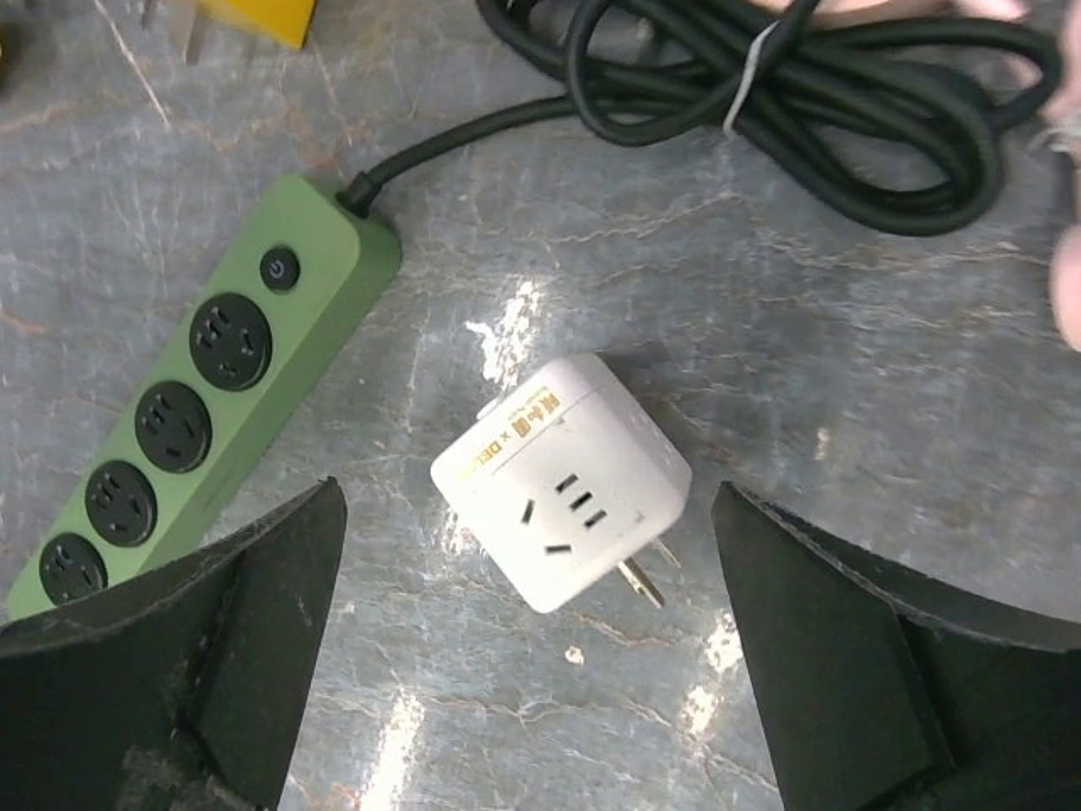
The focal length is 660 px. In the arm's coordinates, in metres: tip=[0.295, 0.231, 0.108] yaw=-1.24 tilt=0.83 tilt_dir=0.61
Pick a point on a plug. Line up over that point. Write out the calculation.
Plug: at (561, 482)
Spot straight below the gripper: (569, 470)
Gap right in the picture ≈ -0.002 m
Gap up in the picture ≈ -0.003 m
Picture right, in the arm's axes = (cos(yaw), sin(yaw)) = (cos(-1.24), sin(-1.24)) = (0.325, -0.946)
Picture up, in the arm's axes = (-sin(yaw), cos(yaw)) = (0.946, 0.325)
Move = gap right × picture right + gap up × picture up = -0.002 × (0.325, -0.946) + (-0.003) × (0.946, 0.325) = (-0.003, 0.001) m
Goal = tip + move = (0.295, 0.231) + (-0.003, 0.001) = (0.292, 0.232) m
Distance to move = √((-0.003)² + 0.001²) = 0.003 m
Lined up to begin with (within 0.02 m)? 0.003 < 0.02, so yes
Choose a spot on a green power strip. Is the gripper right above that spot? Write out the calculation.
Green power strip: at (205, 389)
Spot straight below the gripper: (569, 470)
Gap right in the picture ≈ -0.151 m
Gap up in the picture ≈ 0.020 m
Picture right, in the arm's axes = (cos(yaw), sin(yaw)) = (cos(-1.24), sin(-1.24)) = (0.325, -0.946)
Picture up, in the arm's axes = (-sin(yaw), cos(yaw)) = (0.946, 0.325)
Move = gap right × picture right + gap up × picture up = -0.151 × (0.325, -0.946) + 0.020 × (0.946, 0.325) = (-0.030, 0.149) m
Goal = tip + move = (0.295, 0.231) + (-0.030, 0.149) = (0.265, 0.380) m
Distance to move = √((-0.030)² + 0.149²) = 0.152 m
Lined up (within 0.02 m)? 0.152 ≥ 0.02, so no
